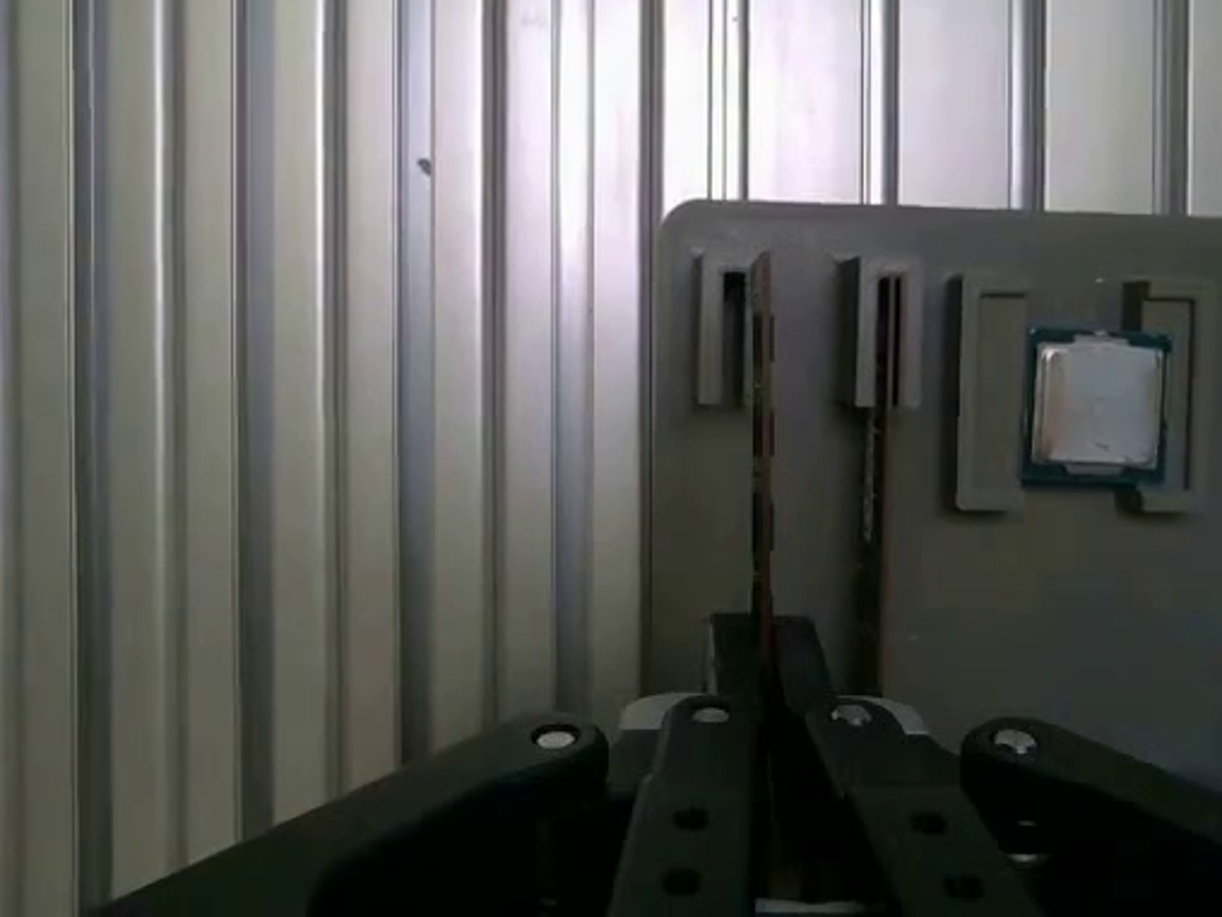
Check whether the square processor at column 1093, row 381 measures more than 6 centimeters from side to side.
No.
